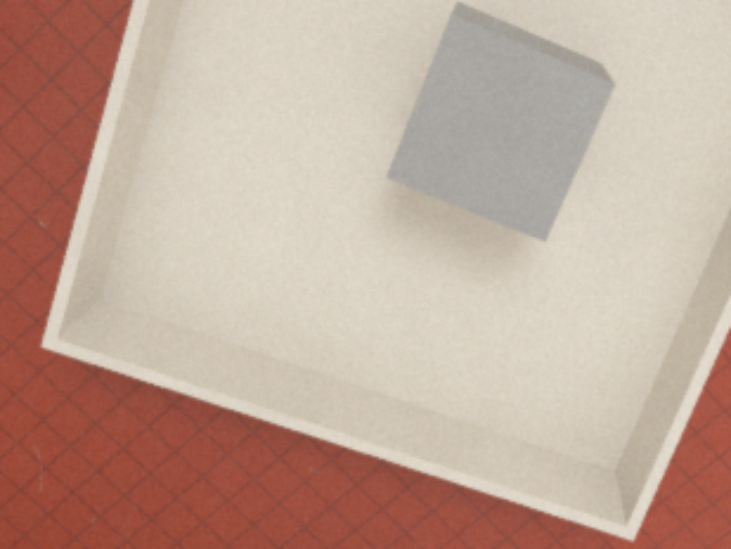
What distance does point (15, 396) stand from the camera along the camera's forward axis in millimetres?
498

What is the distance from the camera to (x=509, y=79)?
377mm

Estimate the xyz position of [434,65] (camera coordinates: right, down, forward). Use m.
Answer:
(0.022, -0.068, 0.378)

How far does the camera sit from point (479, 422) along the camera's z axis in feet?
1.56

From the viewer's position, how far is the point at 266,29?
17.30 inches

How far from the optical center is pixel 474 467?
44.0cm

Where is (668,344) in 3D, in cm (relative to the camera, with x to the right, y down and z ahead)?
(12.1, 2.8, 45.8)

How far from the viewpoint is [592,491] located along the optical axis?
45.2 centimetres

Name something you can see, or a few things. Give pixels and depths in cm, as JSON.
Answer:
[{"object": "block", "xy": [502, 121], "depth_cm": 38.1}, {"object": "tray", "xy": [330, 55], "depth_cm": 44.0}]

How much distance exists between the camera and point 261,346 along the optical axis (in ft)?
1.56

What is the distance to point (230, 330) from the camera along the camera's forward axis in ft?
1.56
